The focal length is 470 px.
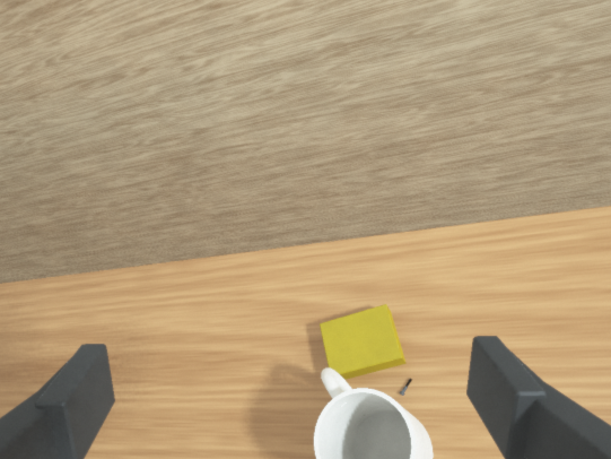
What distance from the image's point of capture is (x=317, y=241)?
1.232 metres

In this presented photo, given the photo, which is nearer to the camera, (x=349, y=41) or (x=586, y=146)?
(x=349, y=41)

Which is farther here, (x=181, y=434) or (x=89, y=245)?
(x=89, y=245)

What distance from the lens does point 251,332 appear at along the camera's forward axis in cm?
51.7

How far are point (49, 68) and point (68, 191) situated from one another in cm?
38.5

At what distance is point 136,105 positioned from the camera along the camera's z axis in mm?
792

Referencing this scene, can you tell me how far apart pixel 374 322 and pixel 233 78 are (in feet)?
1.535

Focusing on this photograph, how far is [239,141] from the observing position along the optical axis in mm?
873

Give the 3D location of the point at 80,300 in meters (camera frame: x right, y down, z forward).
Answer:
(-0.306, 0.096, 0.624)

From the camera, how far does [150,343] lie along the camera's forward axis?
21.85 inches

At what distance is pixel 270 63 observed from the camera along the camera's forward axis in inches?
27.87

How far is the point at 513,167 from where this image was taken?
3.039ft

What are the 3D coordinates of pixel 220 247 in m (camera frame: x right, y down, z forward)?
(-0.233, 0.048, 1.279)

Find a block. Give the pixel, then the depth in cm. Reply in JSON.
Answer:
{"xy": [361, 343], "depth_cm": 44.3}

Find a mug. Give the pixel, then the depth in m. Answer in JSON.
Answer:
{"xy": [369, 442], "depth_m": 0.423}

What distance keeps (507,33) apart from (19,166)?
0.930 meters

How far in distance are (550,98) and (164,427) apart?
73.3 centimetres

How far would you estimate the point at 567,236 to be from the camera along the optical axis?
0.453 m
